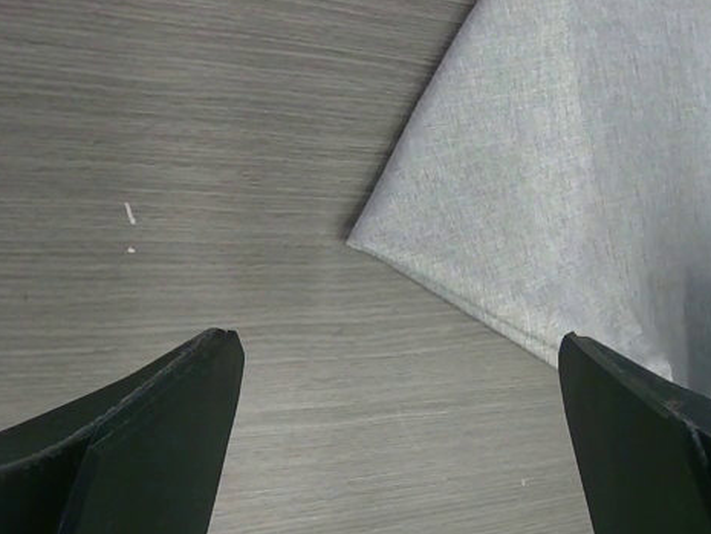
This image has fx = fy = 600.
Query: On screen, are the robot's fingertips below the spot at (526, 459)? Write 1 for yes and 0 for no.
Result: 0.
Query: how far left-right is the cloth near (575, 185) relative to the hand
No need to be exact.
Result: 4 in right or so.
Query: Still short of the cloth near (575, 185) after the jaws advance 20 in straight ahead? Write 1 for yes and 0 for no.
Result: 0
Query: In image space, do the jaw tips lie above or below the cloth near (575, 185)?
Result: The jaw tips appear below the cloth near (575, 185) in the picture.
